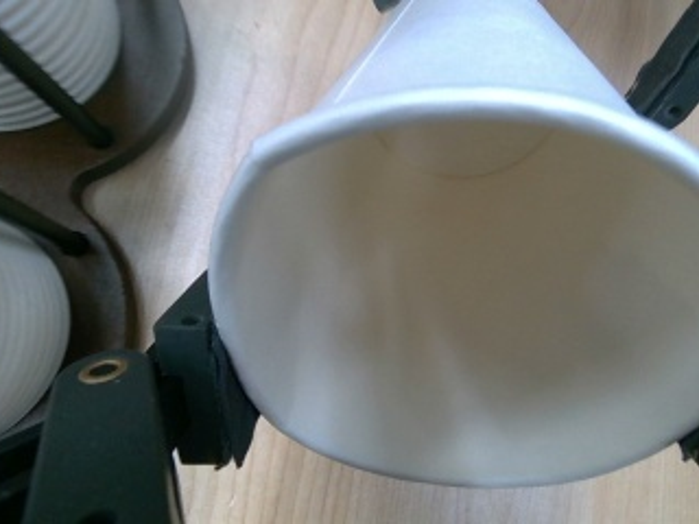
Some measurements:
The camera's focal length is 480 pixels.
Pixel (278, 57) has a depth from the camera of 19.7cm.
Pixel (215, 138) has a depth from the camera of 18.8cm.
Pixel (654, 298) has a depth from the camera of 7.0cm.
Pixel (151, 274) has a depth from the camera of 17.8cm.
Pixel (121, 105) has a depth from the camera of 17.4cm.
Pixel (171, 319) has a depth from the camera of 7.0cm.
